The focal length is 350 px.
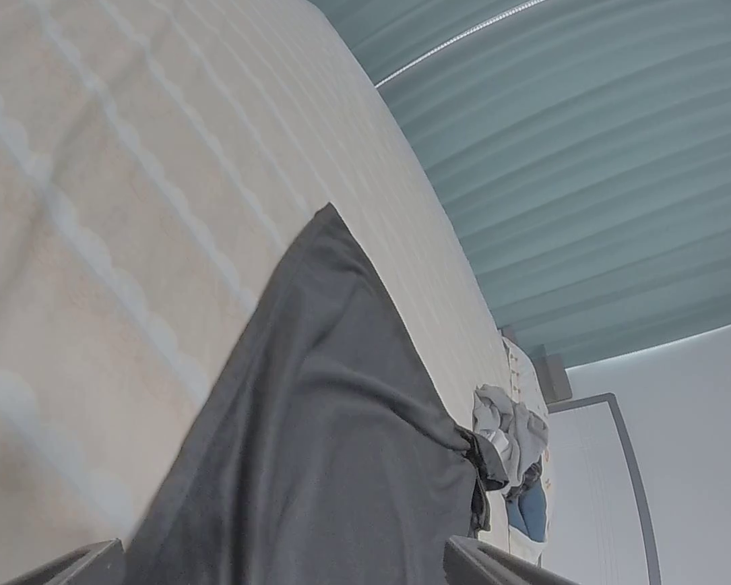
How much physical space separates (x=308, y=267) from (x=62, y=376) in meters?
0.215

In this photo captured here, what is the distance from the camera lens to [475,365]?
2.776ft

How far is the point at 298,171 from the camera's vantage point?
1.230 ft

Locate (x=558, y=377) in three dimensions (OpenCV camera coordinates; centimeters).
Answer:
(105.4, 40.2, 178.8)

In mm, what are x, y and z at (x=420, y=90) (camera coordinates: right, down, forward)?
(261, -871, 1484)

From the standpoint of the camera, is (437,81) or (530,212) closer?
(437,81)

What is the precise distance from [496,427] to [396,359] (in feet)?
1.407

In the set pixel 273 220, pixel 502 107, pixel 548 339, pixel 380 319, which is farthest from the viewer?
pixel 548 339

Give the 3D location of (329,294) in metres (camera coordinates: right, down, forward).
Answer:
(-0.031, 0.001, 0.305)

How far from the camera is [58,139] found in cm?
14.3

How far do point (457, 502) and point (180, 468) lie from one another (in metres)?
0.414

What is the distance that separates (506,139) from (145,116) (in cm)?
158.9

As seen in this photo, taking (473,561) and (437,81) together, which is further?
(437,81)

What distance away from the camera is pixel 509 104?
1431 mm

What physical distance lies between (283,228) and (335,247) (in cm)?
7.2

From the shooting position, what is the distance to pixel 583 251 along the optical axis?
1.628m

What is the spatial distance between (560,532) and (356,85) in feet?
5.278

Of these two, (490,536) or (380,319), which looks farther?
(490,536)

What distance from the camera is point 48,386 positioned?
100 millimetres

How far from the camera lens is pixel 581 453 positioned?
4.394 ft

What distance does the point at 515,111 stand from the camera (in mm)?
1438

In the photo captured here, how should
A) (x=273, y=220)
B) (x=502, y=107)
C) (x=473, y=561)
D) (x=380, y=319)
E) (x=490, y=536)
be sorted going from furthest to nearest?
(x=502, y=107)
(x=490, y=536)
(x=380, y=319)
(x=273, y=220)
(x=473, y=561)

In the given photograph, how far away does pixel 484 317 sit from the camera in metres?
1.259
